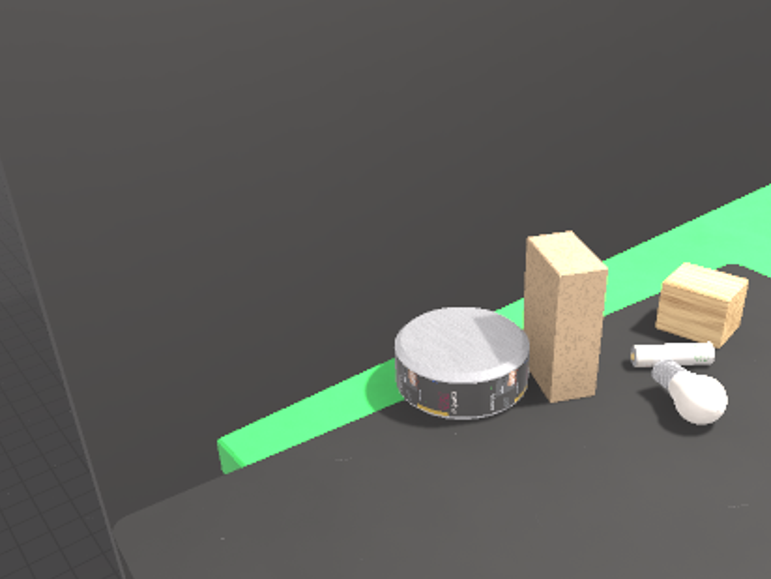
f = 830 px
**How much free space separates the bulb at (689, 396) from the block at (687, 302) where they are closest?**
~0.056 meters.

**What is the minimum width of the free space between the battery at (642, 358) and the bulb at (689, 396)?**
~0.016 meters.

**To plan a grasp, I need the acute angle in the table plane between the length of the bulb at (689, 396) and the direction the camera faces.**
~20 degrees.

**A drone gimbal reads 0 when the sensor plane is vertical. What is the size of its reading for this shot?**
~29 degrees.

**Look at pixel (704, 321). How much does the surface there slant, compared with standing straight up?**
~0 degrees.

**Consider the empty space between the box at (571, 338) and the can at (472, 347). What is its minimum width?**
~0.004 meters.

